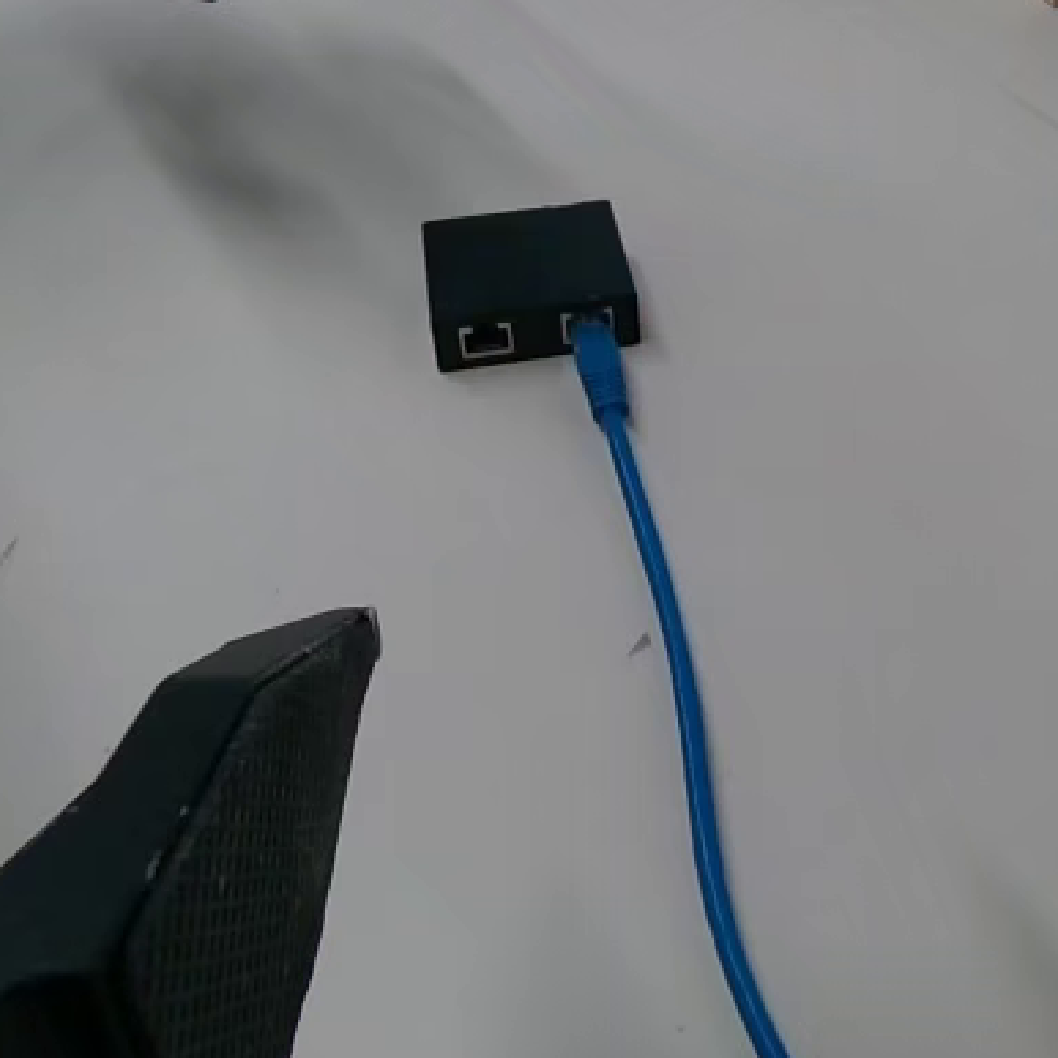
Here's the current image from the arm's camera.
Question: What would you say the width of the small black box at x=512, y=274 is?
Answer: 5.3cm

